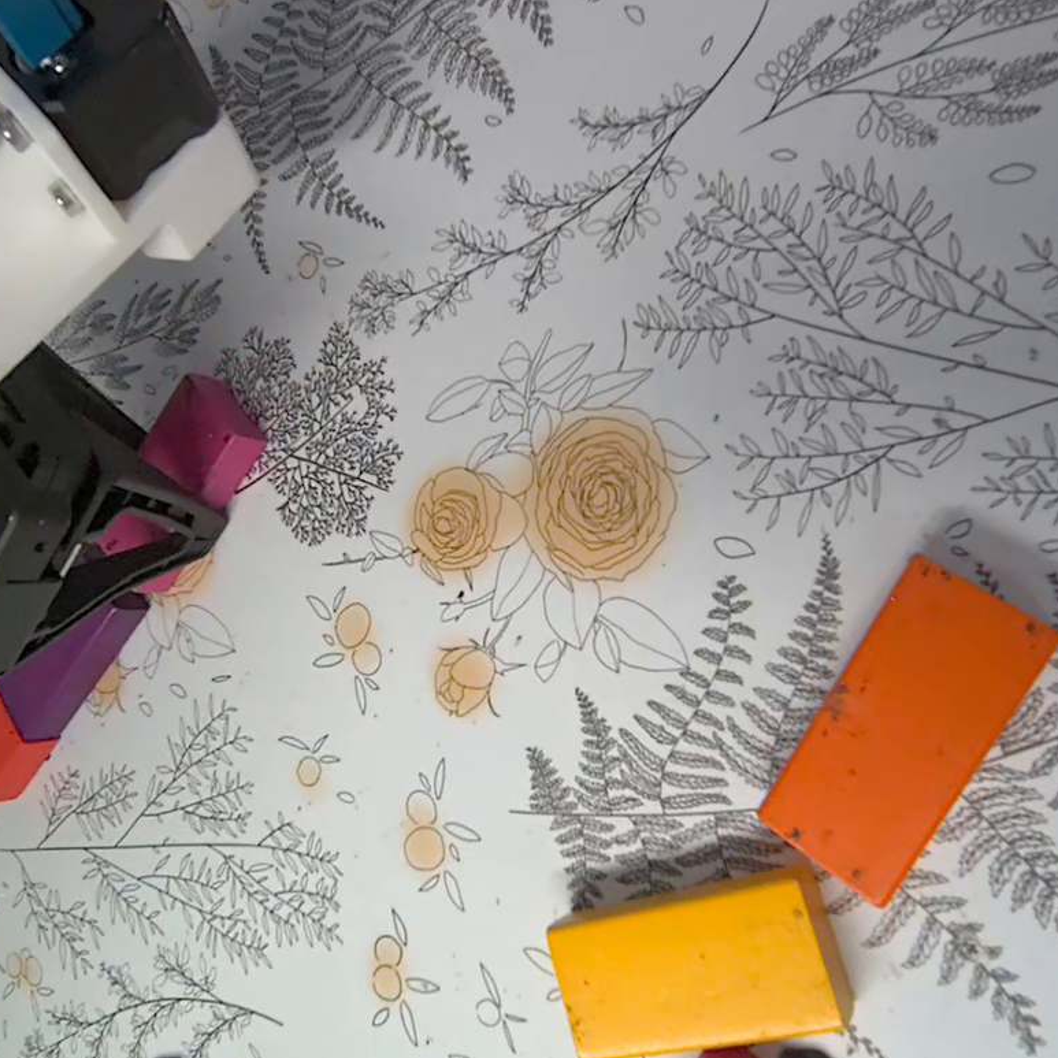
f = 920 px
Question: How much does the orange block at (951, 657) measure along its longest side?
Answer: Around 2.3 in, longest side.

